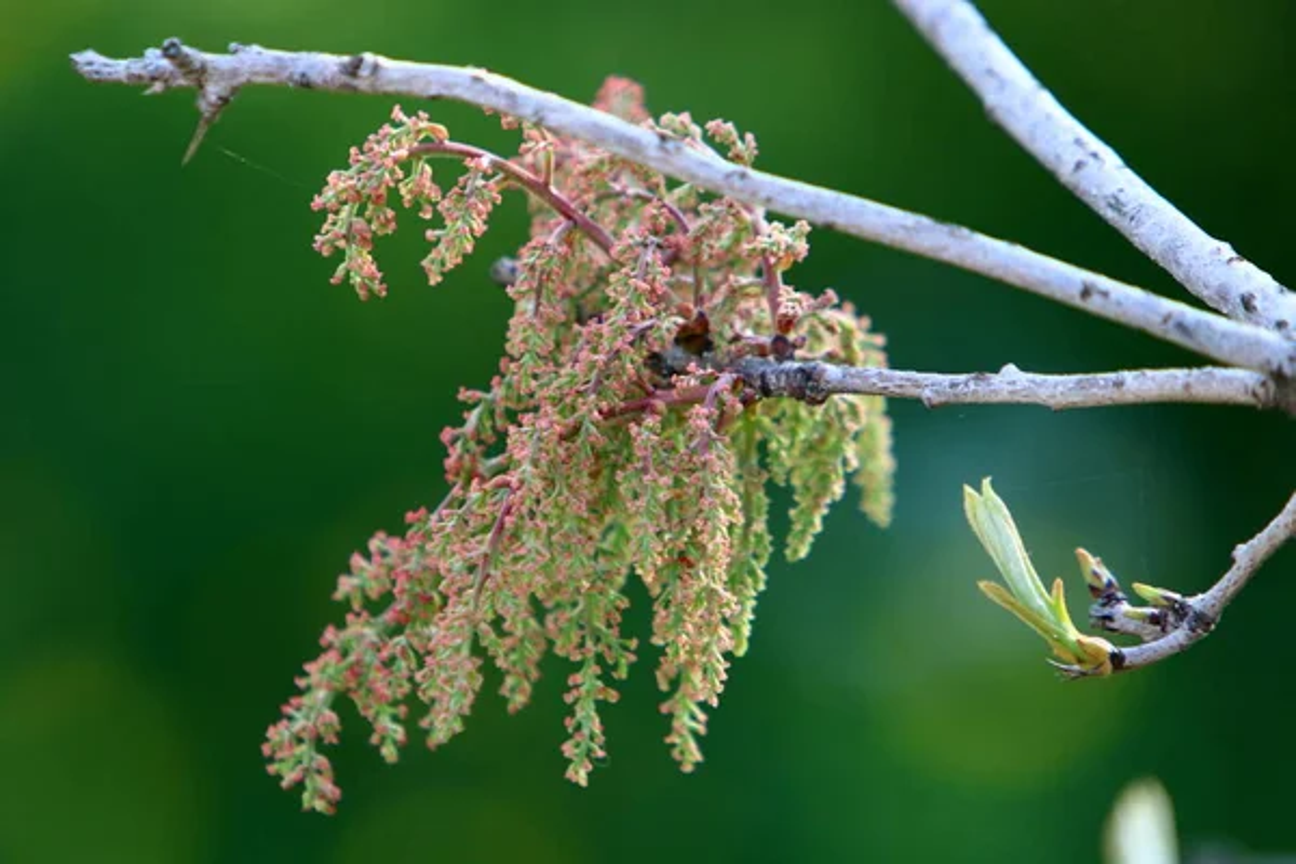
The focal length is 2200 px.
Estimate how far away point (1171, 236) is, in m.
0.287
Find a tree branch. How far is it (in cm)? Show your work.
Position in the image: (1014, 385)
Opposite edges: (733, 368), (1294, 407)
Apparent size = √((1294 − 733)² + (407 − 368)²) = 562 px
Real size ≈ 7.4 cm
Depth = focal length × real size ÷ apparent size = 2200 × 7.4 ÷ 562 = 29.0 cm
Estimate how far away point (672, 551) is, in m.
0.321
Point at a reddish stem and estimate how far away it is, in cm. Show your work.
Position in the image: (523, 182)
Opposite edges: (424, 143), (612, 243)
Apparent size = √((612 − 424)² + (243 − 143)²) = 213 px
Real size ≈ 3.3 cm
Depth = focal length × real size ÷ apparent size = 2200 × 3.3 ÷ 213 = 34.1 cm
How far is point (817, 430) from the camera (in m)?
0.361
